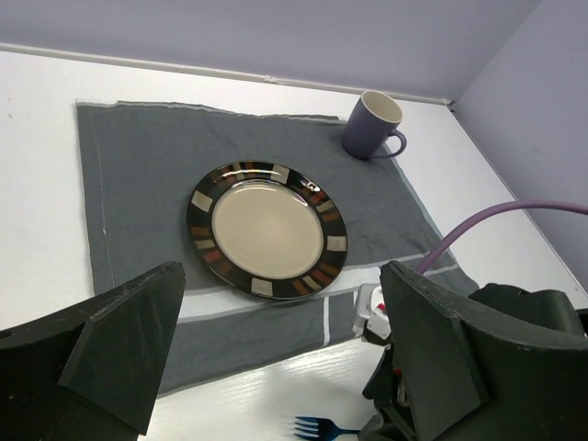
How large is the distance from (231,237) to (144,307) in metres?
0.36

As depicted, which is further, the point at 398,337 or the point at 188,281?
the point at 188,281

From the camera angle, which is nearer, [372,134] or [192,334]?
[192,334]

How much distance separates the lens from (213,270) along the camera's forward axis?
0.42 meters

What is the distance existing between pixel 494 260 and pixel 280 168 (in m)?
0.42

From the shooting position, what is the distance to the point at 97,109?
0.51m

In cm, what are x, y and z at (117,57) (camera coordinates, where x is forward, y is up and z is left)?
(59.9, 28.3, 30.2)

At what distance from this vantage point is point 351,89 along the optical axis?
80.1 centimetres

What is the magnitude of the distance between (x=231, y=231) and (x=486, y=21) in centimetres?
74.8

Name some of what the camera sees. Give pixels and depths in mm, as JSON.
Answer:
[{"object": "plate", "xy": [267, 229], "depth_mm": 493}]

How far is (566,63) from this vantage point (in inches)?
29.28

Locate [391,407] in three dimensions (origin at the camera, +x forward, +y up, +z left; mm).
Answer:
(286, -146, -76)

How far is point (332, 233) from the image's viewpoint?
520 mm

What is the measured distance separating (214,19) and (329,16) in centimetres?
21.3

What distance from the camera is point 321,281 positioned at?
18.20 inches

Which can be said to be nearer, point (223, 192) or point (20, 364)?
point (20, 364)

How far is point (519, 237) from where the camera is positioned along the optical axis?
710 mm

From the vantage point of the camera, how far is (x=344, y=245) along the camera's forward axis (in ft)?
1.67
